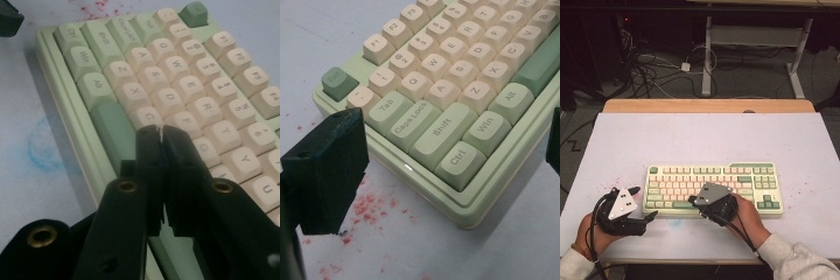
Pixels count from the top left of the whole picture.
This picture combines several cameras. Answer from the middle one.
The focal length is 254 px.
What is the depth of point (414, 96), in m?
0.155
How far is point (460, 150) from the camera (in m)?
0.129
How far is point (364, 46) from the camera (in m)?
0.176
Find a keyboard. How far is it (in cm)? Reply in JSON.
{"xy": [471, 110], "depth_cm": 14.1}
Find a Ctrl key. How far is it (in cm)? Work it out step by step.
Location: (460, 159)
Opposite edges: (447, 181), (474, 147)
Size in pixels = √((474 - 447)² + (181 - 147)²) = 43 px
Physical size ≈ 2.1 cm
Depth = focal length · physical size / size in pixels = 254 · 2.1 / 43 = 12.4 cm
